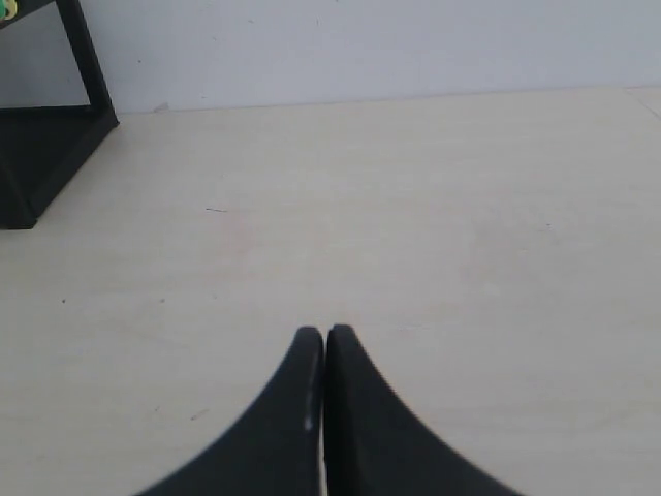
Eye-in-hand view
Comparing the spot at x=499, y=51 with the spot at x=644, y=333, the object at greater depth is the spot at x=499, y=51.
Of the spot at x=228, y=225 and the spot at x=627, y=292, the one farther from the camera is the spot at x=228, y=225.
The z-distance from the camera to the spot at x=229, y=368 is 32.8 centimeters.
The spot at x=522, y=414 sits 29.0 centimeters from the camera.
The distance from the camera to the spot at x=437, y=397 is 30.2 centimeters.
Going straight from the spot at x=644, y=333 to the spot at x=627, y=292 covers 3.8 centimeters.
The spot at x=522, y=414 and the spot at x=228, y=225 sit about 28.1 centimeters from each other.
